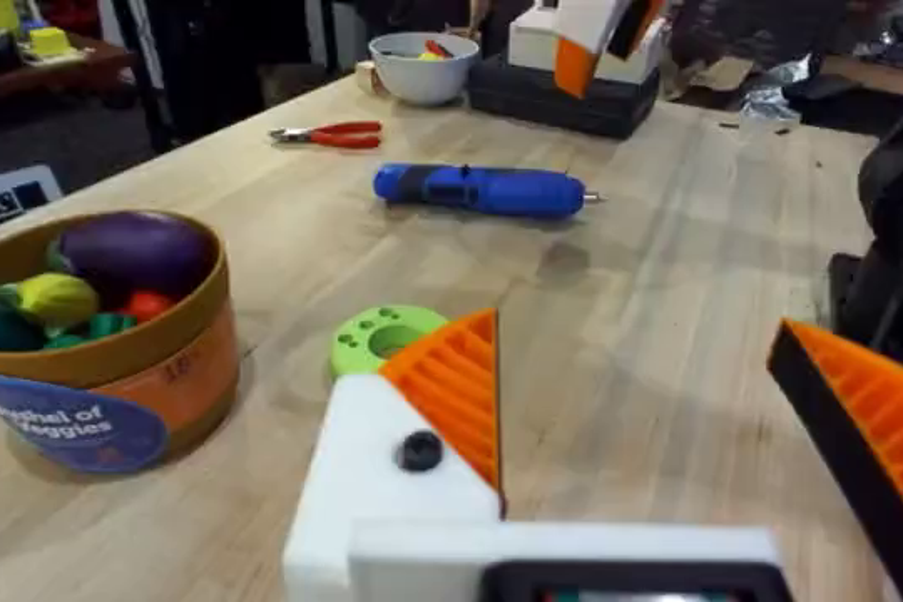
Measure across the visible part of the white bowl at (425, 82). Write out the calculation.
Real size ≈ 12.2 cm
Opposite edges: (377, 68), (469, 68)
Size in pixels = 469 - 377 = 92 px
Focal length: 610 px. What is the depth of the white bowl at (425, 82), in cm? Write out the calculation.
Depth = focal length * real size / size in pixels = 610 * 12.2 / 92 = 80.9 cm
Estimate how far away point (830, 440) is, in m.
0.17
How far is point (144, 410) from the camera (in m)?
0.31
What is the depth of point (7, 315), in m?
0.31
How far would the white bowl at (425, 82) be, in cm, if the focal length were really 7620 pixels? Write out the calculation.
Depth = focal length * real size / size in pixels = 7620 * 12.2 / 92 = 1010.5 cm
